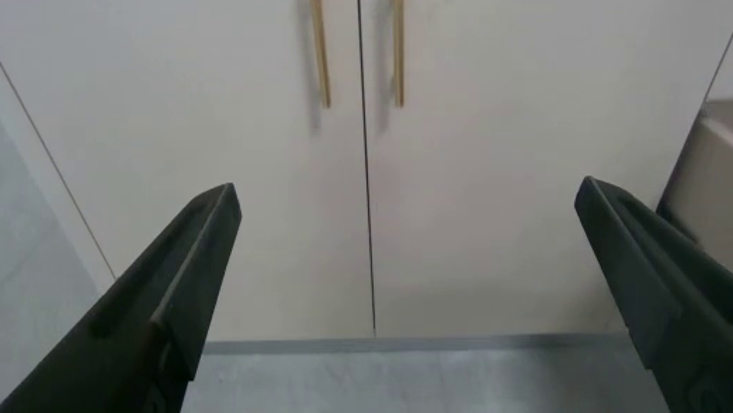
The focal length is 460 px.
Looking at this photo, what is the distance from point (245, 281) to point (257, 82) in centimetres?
33.5

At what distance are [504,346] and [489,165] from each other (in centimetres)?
45.5

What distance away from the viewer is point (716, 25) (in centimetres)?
49.2

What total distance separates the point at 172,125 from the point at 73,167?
0.513ft

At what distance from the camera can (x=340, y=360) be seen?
89.7 cm

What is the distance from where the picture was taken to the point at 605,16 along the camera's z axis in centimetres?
48.6

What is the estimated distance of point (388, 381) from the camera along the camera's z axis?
0.857m

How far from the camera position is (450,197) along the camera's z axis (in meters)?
0.630

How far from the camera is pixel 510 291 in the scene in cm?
74.5

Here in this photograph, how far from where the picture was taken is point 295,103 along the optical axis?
0.548m

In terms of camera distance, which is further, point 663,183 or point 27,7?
point 663,183

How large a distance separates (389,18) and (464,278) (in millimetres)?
419

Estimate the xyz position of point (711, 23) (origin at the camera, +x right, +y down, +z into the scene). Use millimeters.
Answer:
(383, -204, 489)

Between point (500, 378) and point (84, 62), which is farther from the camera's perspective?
point (500, 378)

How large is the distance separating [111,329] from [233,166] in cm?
54.2

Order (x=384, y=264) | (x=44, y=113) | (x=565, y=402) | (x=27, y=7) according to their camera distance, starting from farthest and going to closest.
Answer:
(x=565, y=402) → (x=384, y=264) → (x=44, y=113) → (x=27, y=7)

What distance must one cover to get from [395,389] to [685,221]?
558 millimetres

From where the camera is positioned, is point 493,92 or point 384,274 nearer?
point 493,92

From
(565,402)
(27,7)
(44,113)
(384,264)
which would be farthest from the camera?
(565,402)

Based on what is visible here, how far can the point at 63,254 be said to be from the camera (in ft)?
2.158

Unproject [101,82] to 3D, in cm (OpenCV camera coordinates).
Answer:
(-30.7, -14.4, 53.2)

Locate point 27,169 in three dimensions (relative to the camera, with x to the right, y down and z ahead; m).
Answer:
(-0.446, -0.049, 0.598)

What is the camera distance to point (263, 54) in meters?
0.513
